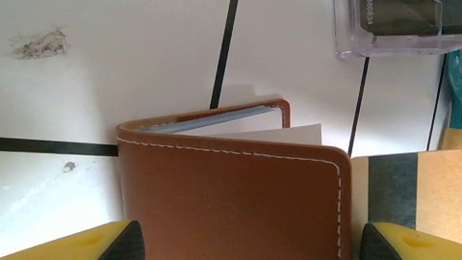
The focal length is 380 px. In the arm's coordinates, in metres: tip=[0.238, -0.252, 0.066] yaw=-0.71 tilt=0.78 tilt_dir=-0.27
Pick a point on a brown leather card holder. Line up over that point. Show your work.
Brown leather card holder: at (230, 233)
Spot straight below the gripper: (252, 239)
Offset right in the image ≈ -0.002 m
Offset up in the image ≈ -0.001 m
Image right, in the arm's axes = (cos(yaw), sin(yaw)) = (cos(-0.71), sin(-0.71)) = (0.758, -0.652)
Image up, in the arm's axes = (-sin(yaw), cos(yaw)) = (0.652, 0.758)
Move = offset right × image right + offset up × image up = -0.002 × (0.758, -0.652) + (-0.001) × (0.652, 0.758) = (-0.002, 0.001) m
New position = tip + move = (0.238, -0.252) + (-0.002, 0.001) = (0.236, -0.251) m
Distance to move = √((-0.002)² + 0.001²) = 0.002 m
Already lined up (within 0.02 m)? 0.002 < 0.02, so yes
